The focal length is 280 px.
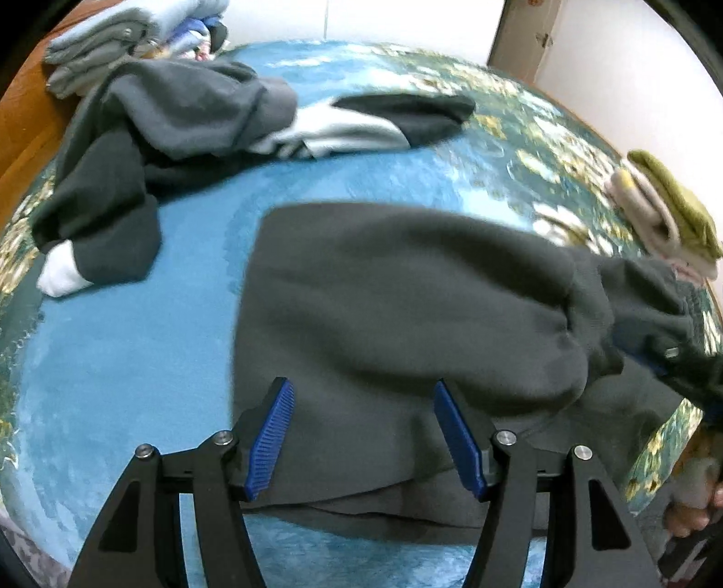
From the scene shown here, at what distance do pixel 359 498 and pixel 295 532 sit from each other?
4.4 cm

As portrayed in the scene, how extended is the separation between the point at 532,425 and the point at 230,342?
19.1 cm

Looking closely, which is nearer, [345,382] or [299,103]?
[345,382]

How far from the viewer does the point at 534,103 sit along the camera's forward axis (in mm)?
670

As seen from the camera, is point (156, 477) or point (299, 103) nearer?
point (156, 477)

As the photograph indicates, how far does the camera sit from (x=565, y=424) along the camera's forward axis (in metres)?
0.129

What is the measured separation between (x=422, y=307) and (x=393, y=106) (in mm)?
291

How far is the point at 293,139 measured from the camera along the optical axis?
26.8 cm

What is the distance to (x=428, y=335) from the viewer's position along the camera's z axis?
130mm

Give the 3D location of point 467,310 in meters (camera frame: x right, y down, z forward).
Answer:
(0.053, 0.008, 0.134)

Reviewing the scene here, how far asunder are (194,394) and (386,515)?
13.2 centimetres

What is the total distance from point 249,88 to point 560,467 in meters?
0.350

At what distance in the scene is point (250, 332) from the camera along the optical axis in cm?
14.0

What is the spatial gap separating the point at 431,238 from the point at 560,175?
395 millimetres

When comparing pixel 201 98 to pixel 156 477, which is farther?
pixel 201 98

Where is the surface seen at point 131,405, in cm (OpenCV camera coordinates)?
(-15.6, 7.2, 13.2)

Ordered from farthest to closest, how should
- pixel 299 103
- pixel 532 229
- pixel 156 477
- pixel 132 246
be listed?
1. pixel 299 103
2. pixel 532 229
3. pixel 132 246
4. pixel 156 477

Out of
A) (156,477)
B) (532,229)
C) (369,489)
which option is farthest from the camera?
(532,229)

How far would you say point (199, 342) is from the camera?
164mm

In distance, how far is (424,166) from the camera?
294 millimetres

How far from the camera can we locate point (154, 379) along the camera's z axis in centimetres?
14.5

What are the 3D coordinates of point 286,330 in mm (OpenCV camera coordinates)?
(-37, 18, 136)

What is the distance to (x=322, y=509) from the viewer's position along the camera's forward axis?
111mm
